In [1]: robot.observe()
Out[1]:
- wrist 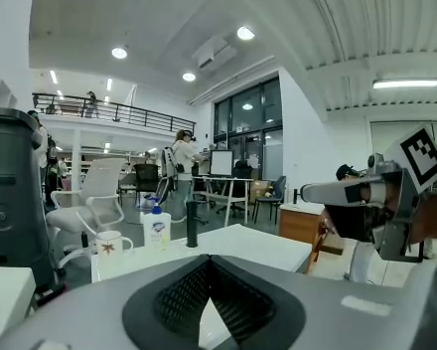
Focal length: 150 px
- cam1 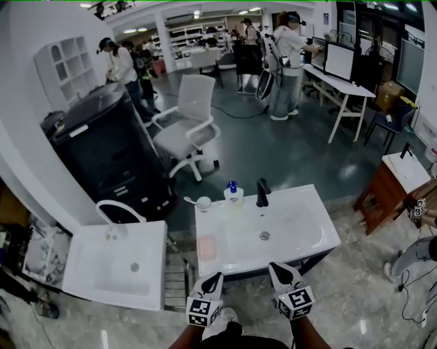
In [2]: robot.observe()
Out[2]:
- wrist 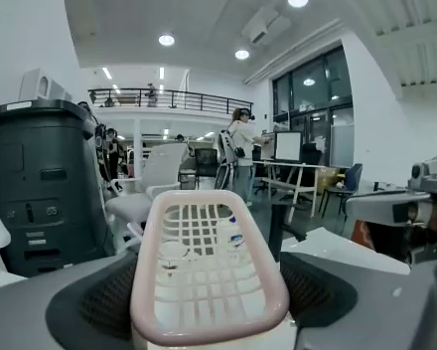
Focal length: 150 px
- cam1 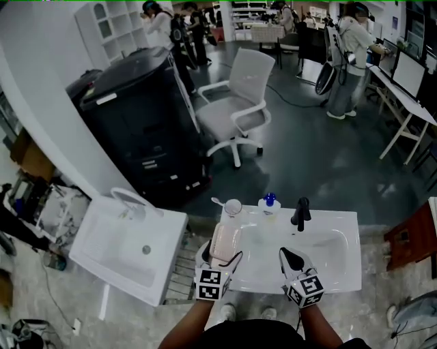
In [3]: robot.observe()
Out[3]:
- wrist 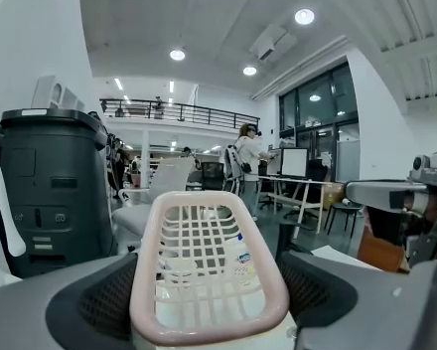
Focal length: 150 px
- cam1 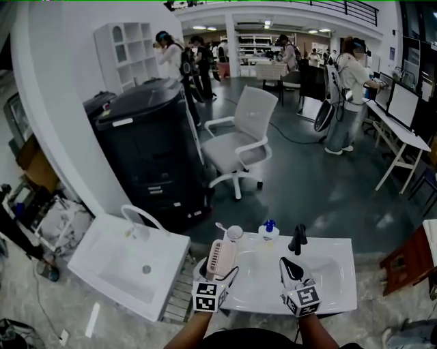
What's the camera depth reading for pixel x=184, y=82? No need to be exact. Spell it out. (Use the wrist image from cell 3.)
Five hundred fifty-seven centimetres
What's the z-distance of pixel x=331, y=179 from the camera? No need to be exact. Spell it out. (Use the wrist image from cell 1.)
Three hundred forty-six centimetres
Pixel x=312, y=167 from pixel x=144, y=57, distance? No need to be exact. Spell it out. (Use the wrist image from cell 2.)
Six hundred twenty-eight centimetres
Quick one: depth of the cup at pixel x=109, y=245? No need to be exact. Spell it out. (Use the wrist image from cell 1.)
Thirty-one centimetres
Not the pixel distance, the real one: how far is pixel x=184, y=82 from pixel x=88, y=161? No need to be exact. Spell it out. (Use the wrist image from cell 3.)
Six hundred thirty centimetres
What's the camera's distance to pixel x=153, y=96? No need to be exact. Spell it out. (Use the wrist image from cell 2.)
Five hundred thirteen centimetres
